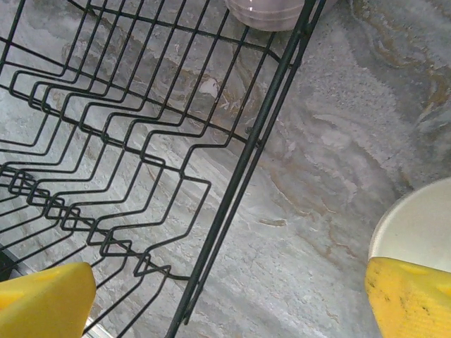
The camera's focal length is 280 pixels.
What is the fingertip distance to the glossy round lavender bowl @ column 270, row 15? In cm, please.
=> Around 20.2 centimetres, I'd say.
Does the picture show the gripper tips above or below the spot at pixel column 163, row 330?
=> The gripper tips appear above the spot at pixel column 163, row 330 in the picture.
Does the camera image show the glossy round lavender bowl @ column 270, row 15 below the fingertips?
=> No.
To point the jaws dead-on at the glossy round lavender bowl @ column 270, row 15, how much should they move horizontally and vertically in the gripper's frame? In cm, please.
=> Move the gripper 3.4 centimetres right and 9.0 centimetres up.
